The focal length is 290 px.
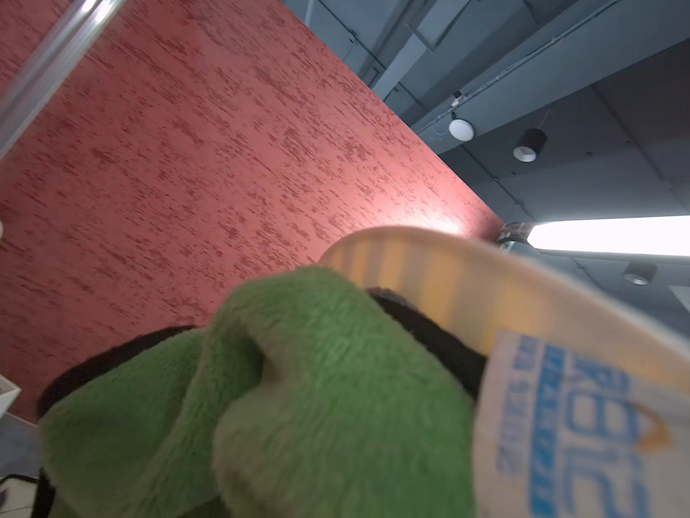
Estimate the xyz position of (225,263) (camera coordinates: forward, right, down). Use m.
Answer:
(0.646, -0.270, 0.009)

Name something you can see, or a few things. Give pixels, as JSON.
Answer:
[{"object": "fluffy green cloth", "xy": [308, 394]}]

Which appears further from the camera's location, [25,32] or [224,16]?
[224,16]

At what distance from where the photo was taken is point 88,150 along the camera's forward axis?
561 millimetres

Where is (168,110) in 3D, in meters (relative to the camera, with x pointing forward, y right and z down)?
(0.595, -0.369, -0.290)

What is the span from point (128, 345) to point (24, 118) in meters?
0.72

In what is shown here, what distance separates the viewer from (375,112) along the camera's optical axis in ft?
2.34

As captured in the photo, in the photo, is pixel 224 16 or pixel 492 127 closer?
pixel 224 16

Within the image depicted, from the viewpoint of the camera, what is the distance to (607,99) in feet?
7.52

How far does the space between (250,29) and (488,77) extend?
7.625 feet

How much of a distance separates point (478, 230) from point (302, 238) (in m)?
0.49

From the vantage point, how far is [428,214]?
774mm

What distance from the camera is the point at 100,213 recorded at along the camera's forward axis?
574 millimetres

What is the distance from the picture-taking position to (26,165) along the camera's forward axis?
21.07 inches

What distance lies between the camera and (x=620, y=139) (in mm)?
2444

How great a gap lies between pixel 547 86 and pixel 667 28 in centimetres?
58.7

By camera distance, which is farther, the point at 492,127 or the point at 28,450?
the point at 492,127

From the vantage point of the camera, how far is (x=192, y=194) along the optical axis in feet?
2.03
